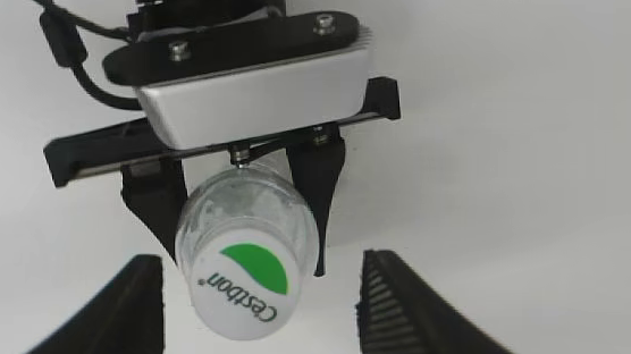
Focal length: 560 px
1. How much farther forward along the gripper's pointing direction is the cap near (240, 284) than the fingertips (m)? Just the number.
0.033
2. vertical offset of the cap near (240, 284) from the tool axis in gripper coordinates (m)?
0.021 down
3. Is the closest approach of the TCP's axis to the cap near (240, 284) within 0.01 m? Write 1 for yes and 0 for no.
0
